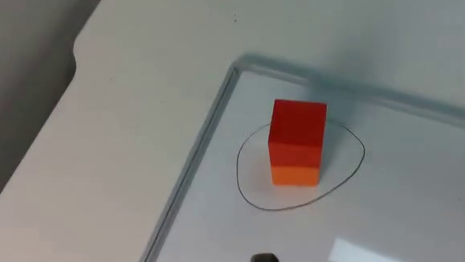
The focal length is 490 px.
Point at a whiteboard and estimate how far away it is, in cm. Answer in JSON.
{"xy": [405, 248], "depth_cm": 50.3}
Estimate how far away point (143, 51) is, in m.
0.642
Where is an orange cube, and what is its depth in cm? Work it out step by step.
Pixel: (297, 129)
Edge pixels: (268, 140), (322, 146)
Size in pixels = sqrt((322 - 268)**2 + (146 - 140)**2) = 54 px
Physical size ~ 5.0 cm
Depth = focal length * physical size / size in pixels = 490 * 5.0 / 54 = 45.4 cm
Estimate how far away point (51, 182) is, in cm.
57.1
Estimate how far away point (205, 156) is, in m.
0.565
